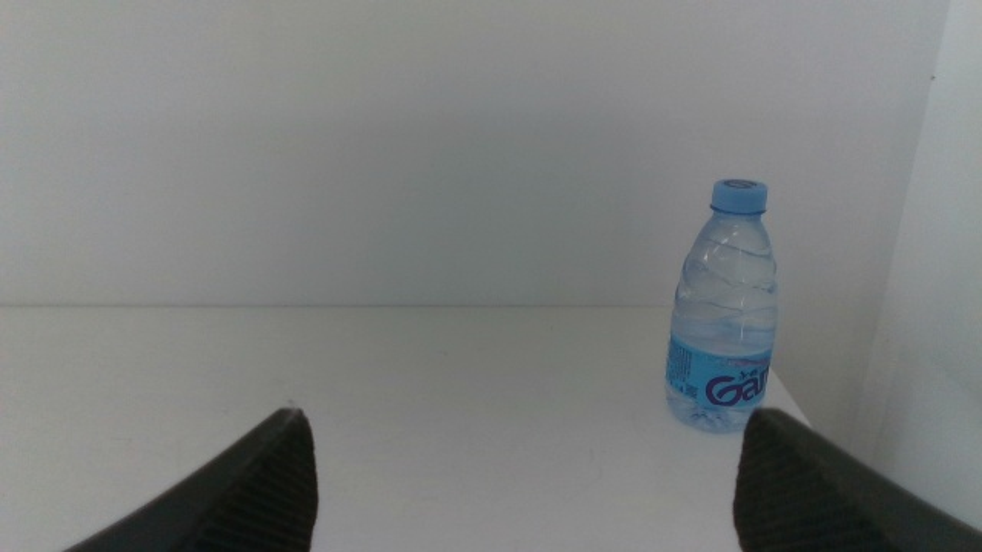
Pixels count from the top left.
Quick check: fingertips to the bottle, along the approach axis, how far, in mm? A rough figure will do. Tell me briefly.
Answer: 303 millimeters or so.
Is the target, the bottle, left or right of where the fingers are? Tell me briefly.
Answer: For the bottle, it's right.
